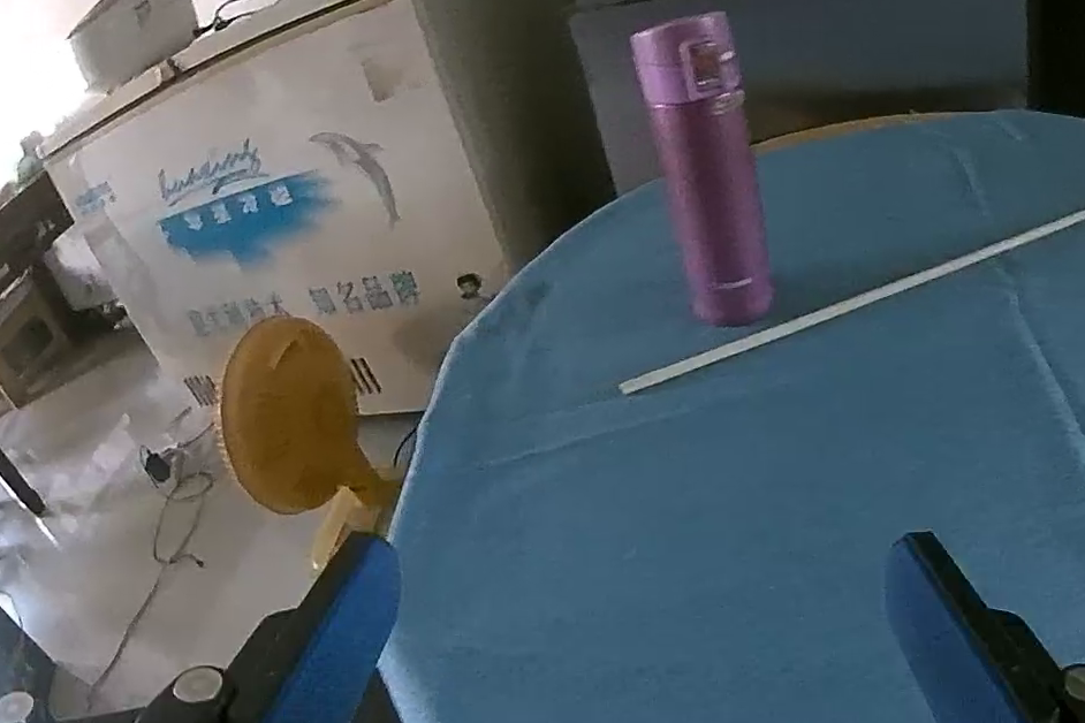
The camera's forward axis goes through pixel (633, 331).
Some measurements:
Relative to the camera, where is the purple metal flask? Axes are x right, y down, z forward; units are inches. [1.8, -4.5, 17.4]
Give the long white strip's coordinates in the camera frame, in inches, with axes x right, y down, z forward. [7.4, -1.8, 19.8]
